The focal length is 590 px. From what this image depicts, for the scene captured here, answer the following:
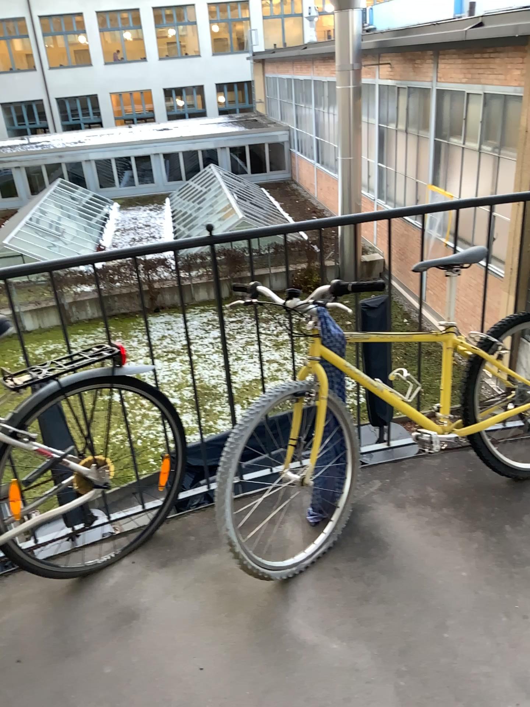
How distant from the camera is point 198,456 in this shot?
220 cm

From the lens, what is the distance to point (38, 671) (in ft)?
5.43

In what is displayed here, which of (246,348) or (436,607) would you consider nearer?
(436,607)

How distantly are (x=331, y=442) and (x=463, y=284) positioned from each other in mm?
781

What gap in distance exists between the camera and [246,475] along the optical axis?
2182mm

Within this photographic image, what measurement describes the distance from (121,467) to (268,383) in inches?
22.7

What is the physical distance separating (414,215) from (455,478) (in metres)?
1.01

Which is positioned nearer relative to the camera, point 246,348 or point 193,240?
point 193,240

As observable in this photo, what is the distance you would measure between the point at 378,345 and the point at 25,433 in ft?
4.12

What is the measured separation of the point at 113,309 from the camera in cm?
190

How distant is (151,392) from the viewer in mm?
1966

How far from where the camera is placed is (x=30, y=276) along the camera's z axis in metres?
1.77

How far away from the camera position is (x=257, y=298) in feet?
6.39

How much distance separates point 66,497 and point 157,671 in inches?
23.1

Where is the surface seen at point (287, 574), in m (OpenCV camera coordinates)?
(0.07, 0.72, 1.86)

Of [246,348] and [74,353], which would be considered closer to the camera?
[74,353]

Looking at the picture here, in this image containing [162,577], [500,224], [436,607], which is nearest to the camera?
[436,607]

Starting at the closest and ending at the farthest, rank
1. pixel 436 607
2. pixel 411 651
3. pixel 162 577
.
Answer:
pixel 411 651 → pixel 436 607 → pixel 162 577

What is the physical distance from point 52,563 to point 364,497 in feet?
3.70

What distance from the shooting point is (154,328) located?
196cm

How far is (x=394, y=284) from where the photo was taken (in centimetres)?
218

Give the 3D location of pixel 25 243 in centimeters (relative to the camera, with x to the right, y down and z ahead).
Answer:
(-75, -32, 185)

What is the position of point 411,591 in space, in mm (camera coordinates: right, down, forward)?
(455, 756, 1812)
